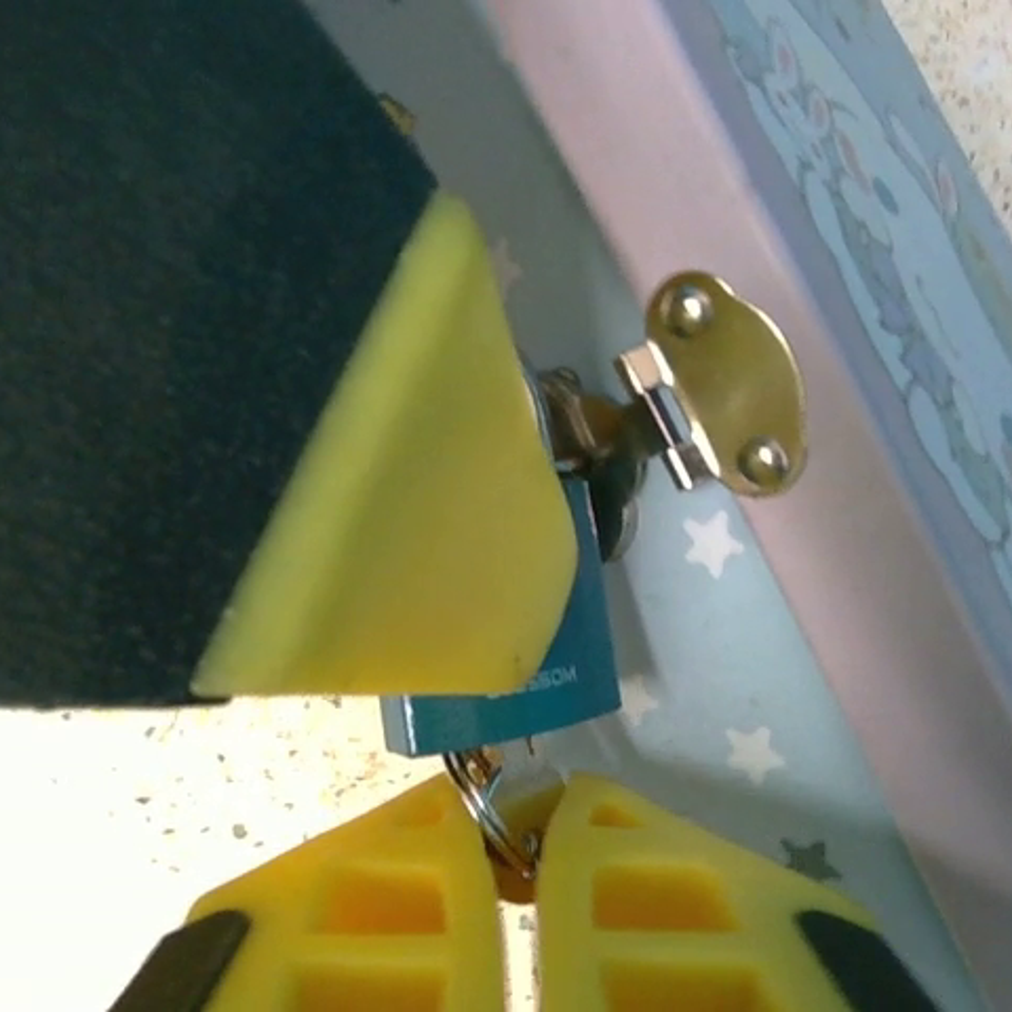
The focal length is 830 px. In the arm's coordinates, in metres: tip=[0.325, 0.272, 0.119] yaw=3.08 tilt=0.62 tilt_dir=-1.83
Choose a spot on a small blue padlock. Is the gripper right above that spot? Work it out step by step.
Small blue padlock: at (576, 686)
Where the gripper would land: (456, 723)
Error right in the picture ≈ 0.004 m
Error up in the picture ≈ 0.016 m
Picture right, in the arm's axes = (cos(yaw), sin(yaw)) = (cos(3.08), sin(3.08)) = (-0.998, 0.062)
Picture up, in the arm's axes = (-sin(yaw), cos(yaw)) = (-0.062, -0.998)
Move = error right * picture right + error up * picture up = 0.004 * (-0.998, 0.062) + 0.016 * (-0.062, -0.998) = (-0.005, -0.016) m
New position = tip + move = (0.325, 0.272) + (-0.005, -0.016) = (0.320, 0.256) m
Distance to move = sqrt((-0.005)^2 + (-0.016)^2) = 0.017 m
Lined up (within 0.02 m)? 0.017 < 0.02, so yes
